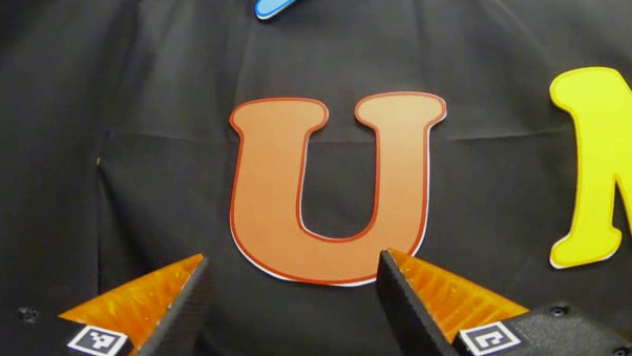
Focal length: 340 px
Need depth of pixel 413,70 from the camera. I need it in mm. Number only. 403
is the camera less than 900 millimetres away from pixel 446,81 yes
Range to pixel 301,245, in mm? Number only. 418
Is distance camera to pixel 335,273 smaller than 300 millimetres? no
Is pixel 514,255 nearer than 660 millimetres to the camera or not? yes
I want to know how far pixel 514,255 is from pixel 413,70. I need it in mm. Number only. 299
